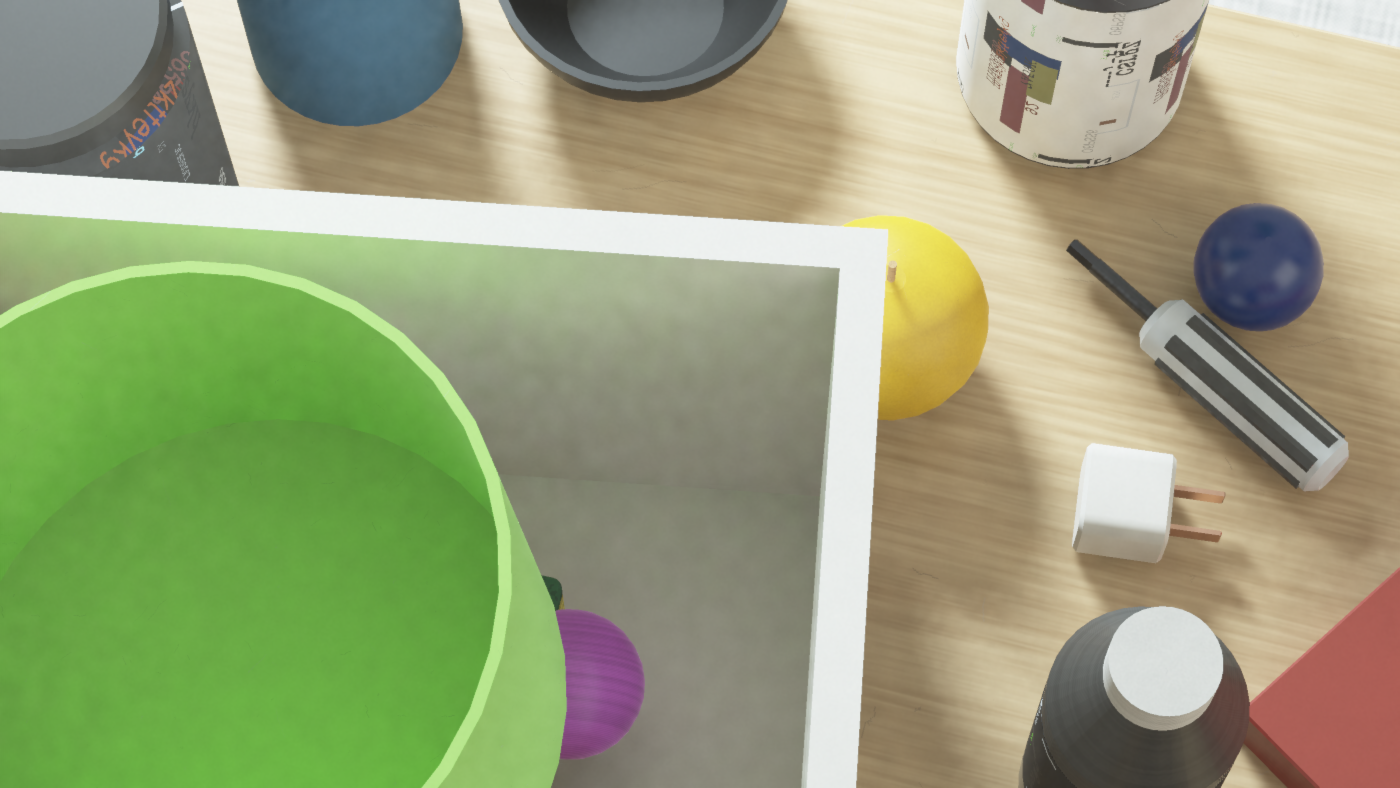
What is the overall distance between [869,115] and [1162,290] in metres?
0.110

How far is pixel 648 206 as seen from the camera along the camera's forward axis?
1.026 meters

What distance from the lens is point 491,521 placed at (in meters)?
0.845

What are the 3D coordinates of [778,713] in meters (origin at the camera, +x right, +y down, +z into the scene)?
(0.023, 0.095, 0.958)

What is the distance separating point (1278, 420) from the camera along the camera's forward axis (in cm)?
97.5

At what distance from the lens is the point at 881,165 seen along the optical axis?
1.031 m

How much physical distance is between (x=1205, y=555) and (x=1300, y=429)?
48 millimetres

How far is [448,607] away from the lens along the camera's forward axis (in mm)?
837

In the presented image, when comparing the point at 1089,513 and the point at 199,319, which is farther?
the point at 1089,513

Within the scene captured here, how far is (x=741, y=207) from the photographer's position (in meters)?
1.025

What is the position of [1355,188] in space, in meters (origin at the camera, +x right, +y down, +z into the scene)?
(0.210, -0.066, 1.027)

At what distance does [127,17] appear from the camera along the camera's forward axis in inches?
34.95

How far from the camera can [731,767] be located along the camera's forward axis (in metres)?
0.952

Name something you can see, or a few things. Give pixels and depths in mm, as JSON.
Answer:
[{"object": "charger", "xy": [1132, 504], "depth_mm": 960}, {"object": "bottle", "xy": [1139, 706], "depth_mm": 834}]

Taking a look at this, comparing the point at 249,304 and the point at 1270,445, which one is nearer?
the point at 249,304

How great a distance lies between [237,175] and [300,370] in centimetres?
21.6

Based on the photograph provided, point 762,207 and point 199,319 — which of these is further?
point 762,207

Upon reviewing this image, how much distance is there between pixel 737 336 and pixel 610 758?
0.493ft
